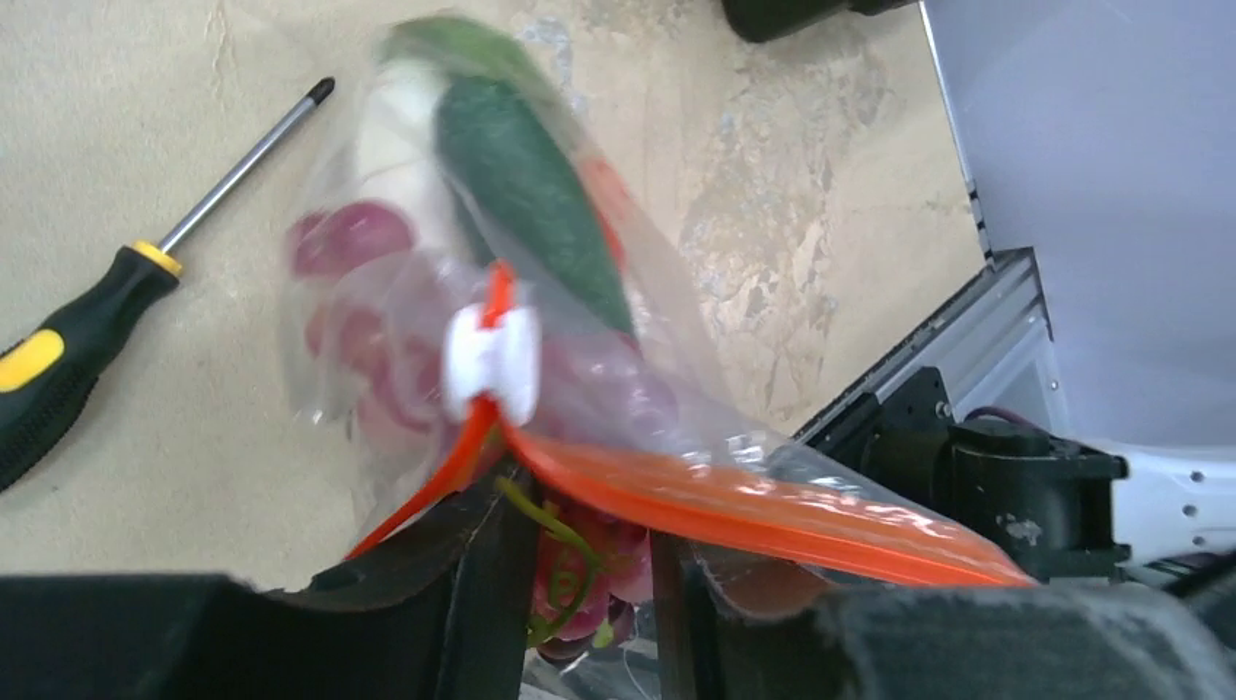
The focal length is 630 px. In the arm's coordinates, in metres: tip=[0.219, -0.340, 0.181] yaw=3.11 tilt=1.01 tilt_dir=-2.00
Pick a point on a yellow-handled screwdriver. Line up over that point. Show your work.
Yellow-handled screwdriver: at (53, 365)
Where the gripper would land: (415, 420)
Gap right in the picture ≈ -0.123 m
Gap up in the picture ≈ 0.021 m
Picture right, in the arm's axes = (cos(yaw), sin(yaw)) = (cos(3.11), sin(3.11)) = (-1.000, 0.032)
Picture up, in the arm's axes = (-sin(yaw), cos(yaw)) = (-0.032, -1.000)
Move = gap right × picture right + gap up × picture up = -0.123 × (-1.000, 0.032) + 0.021 × (-0.032, -1.000) = (0.122, -0.025) m
Target = tip + move = (0.219, -0.340) + (0.122, -0.025) = (0.341, -0.365) m
Distance to move = √(0.122² + (-0.025)²) = 0.125 m
Already lined up (within 0.02 m)? 0.125 ≥ 0.02, so no
